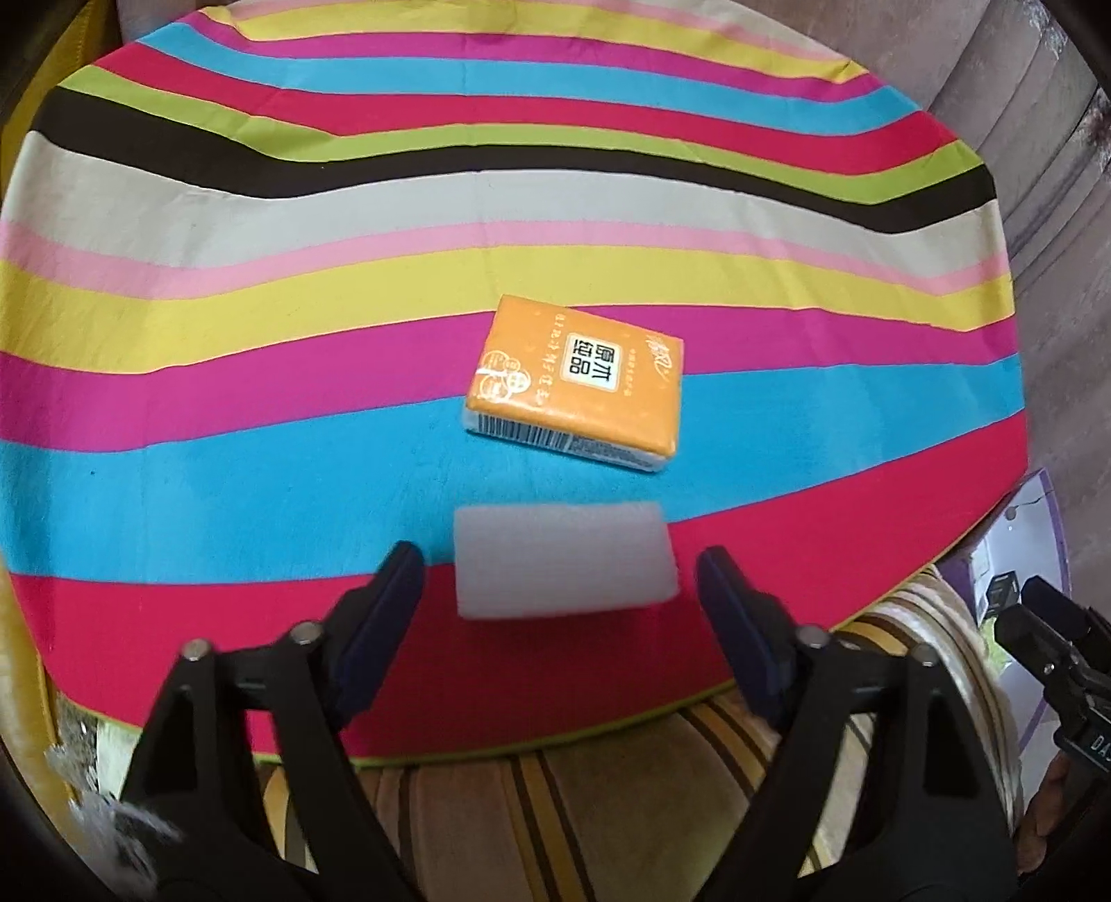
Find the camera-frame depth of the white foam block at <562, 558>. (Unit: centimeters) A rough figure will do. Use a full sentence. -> The camera is separated from the white foam block at <562, 558> by 10 centimeters.
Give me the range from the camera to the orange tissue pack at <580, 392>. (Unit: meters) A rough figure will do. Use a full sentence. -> Seen from the camera, the orange tissue pack at <580, 392> lies at a depth of 0.14 meters.
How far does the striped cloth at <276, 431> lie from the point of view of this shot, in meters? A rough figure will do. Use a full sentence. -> The striped cloth at <276, 431> lies at roughly 0.15 meters from the camera.
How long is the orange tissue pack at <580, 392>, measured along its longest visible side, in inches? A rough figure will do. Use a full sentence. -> The longest side of the orange tissue pack at <580, 392> is approximately 3 inches.
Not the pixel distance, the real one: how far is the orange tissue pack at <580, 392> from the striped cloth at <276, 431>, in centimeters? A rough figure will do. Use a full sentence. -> The striped cloth at <276, 431> lies at a distance from the orange tissue pack at <580, 392> of about 12 centimeters.
